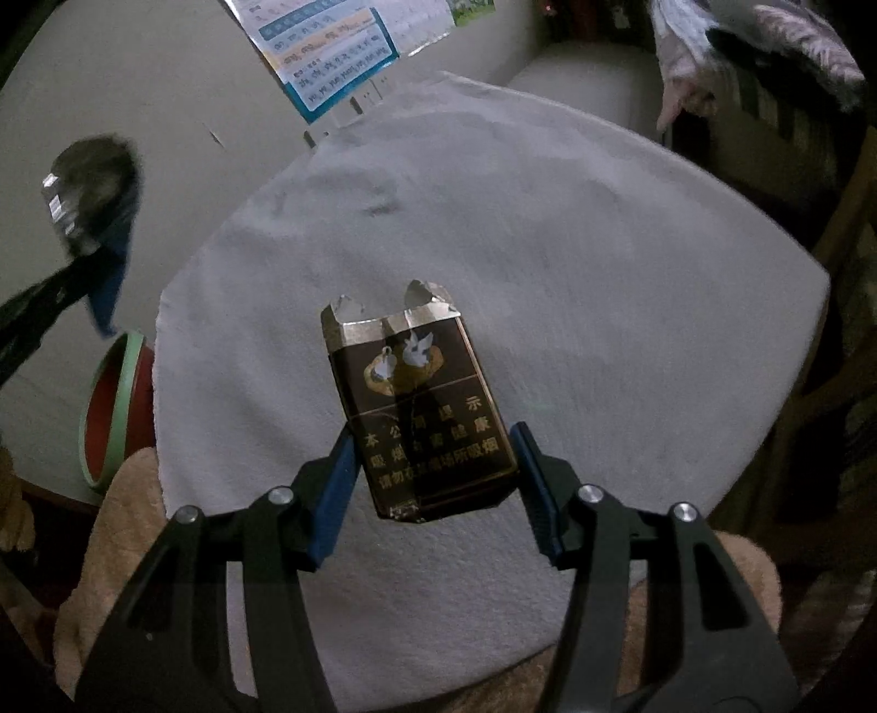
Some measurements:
Q1. Quick check: width of the dark packet? Round it.
A1. 5 cm

Q2. Can you see whether the dark packet or the white cloth at pixel column 641, row 315 is farther from the camera?
A2. the white cloth

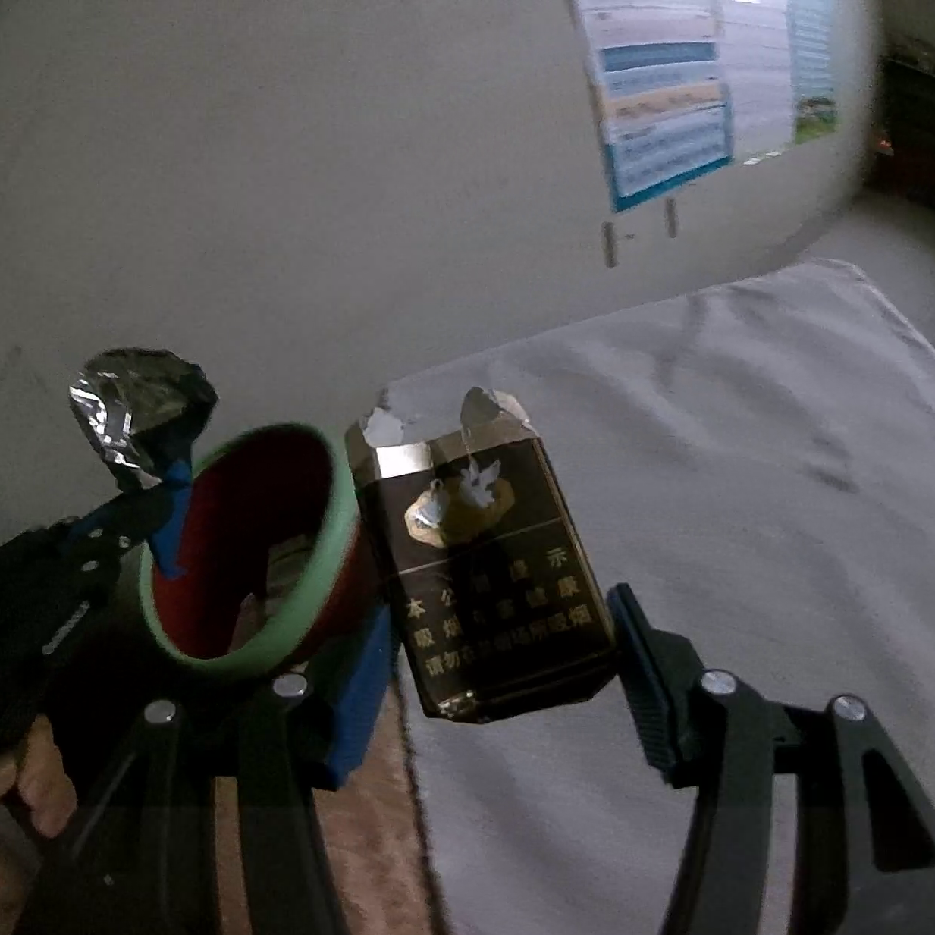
Q3. Can you see whether the white cloth at pixel column 801, row 491 or the dark packet at pixel column 497, row 607 is farther from the camera?
A3. the white cloth

